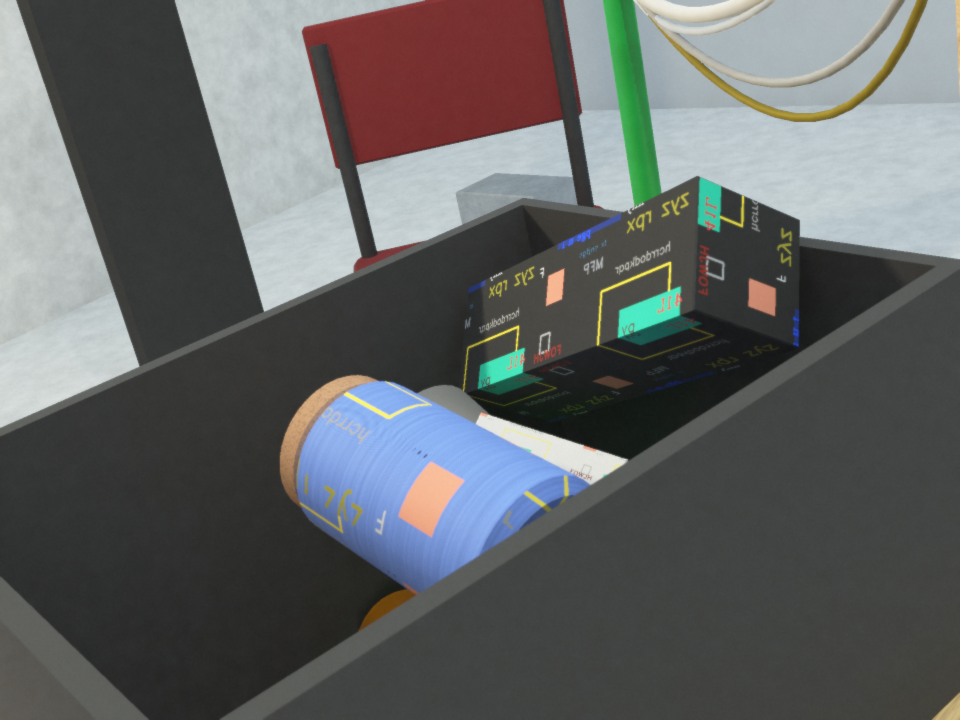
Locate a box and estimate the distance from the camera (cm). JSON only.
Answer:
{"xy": [636, 305], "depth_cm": 57.9}

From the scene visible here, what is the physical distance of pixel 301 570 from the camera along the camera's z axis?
27.58 inches

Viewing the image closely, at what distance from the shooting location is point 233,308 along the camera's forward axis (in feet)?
8.198

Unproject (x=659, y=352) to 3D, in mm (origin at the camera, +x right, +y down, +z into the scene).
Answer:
(87, -4, 600)

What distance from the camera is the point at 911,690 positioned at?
22.83 inches

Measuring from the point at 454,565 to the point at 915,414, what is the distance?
8.40 inches

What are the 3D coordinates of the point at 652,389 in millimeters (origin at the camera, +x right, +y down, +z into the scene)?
(92, 16, 656)

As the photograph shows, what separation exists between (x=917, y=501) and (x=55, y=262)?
346.6 cm

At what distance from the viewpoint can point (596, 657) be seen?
0.431m

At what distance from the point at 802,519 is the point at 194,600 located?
1.094 ft

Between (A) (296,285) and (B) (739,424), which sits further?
(A) (296,285)

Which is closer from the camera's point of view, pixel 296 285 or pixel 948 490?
pixel 948 490

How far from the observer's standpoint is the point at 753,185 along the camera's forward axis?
3.540 meters

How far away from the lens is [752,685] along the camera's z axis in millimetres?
496

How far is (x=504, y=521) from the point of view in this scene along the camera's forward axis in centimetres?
47.5

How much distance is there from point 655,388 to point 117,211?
5.979 feet

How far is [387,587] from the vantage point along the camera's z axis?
2.438 ft

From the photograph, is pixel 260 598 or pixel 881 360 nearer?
pixel 881 360
